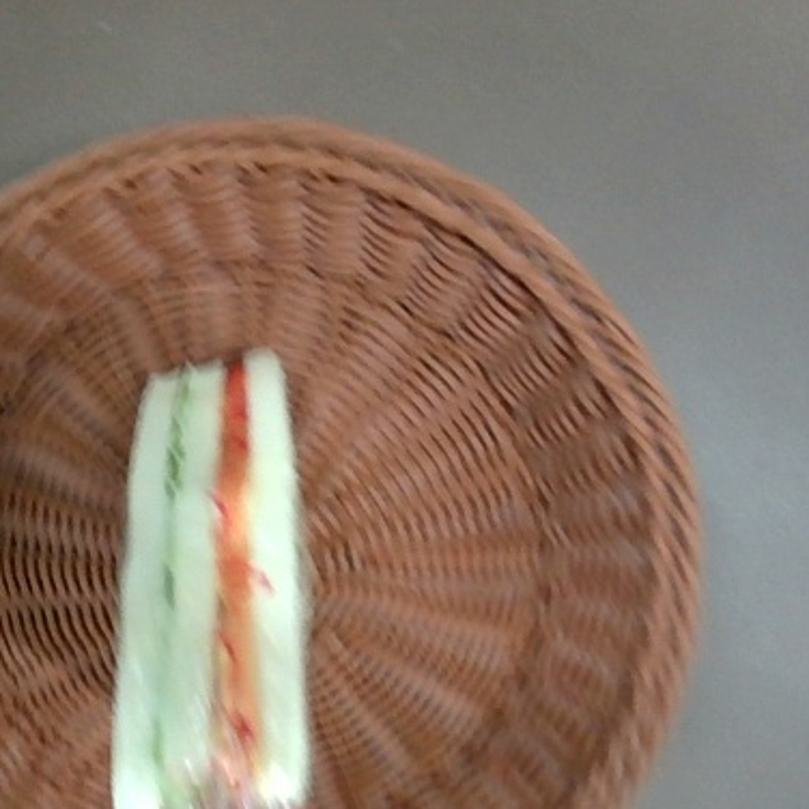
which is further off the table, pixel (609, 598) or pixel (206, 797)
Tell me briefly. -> It's pixel (206, 797).
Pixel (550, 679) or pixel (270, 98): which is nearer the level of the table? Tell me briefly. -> Pixel (270, 98) is lower.
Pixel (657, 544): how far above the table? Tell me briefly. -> It's 58 mm up.
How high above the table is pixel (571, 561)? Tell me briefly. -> Its height is 24 mm.
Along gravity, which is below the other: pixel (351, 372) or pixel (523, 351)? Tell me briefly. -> Pixel (351, 372) is lower.
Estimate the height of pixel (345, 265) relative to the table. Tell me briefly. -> Its height is 23 mm.
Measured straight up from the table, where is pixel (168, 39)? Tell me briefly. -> Its height is 0 mm.
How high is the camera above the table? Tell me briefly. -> It's 319 mm up.
